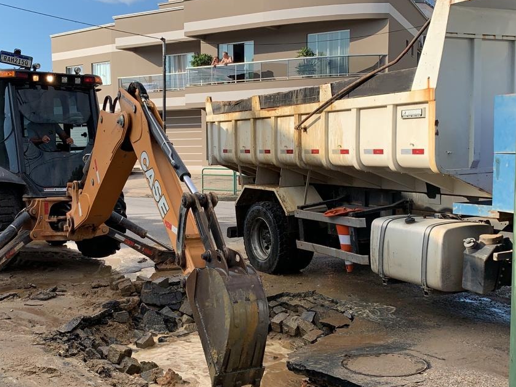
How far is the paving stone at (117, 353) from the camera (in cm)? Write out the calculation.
Opposite edges: (106, 354), (132, 354)
Real span ≈ 24.1 cm
Span in the image = 132 - 106 = 26 px
Focal length ≈ 590 px
Distance = focal length · real span / span in the image = 590 · 24.1 / 26 = 546.9 cm
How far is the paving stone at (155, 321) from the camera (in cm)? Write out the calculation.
Opposite edges: (139, 324), (166, 324)
Real span ≈ 29.9 cm
Span in the image = 166 - 139 = 27 px
Distance = focal length · real span / span in the image = 590 · 29.9 / 27 = 653.4 cm
